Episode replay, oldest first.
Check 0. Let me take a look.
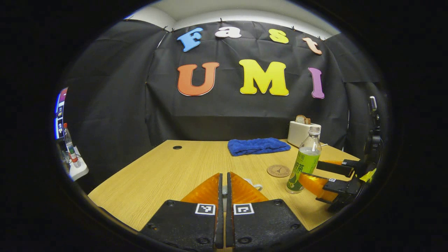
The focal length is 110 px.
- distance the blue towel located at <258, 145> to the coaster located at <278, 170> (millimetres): 211
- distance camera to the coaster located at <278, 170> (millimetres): 335
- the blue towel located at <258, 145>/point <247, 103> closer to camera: blue towel located at <258, 145>
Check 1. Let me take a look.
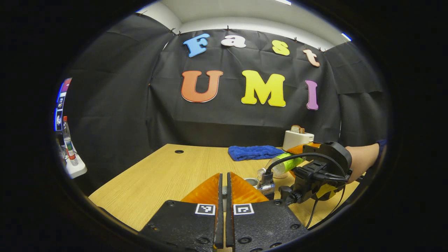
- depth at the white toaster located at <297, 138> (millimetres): 548
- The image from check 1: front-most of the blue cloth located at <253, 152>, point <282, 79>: blue cloth located at <253, 152>
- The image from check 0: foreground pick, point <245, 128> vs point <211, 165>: point <211, 165>
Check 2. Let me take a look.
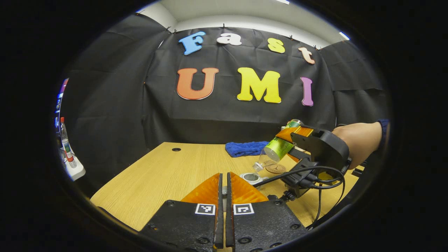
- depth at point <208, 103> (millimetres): 720
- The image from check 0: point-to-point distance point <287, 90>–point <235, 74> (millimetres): 364
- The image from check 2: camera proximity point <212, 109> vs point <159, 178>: point <159, 178>
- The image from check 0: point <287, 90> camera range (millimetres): 621
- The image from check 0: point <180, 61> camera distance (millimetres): 672
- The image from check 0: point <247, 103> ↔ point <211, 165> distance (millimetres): 464
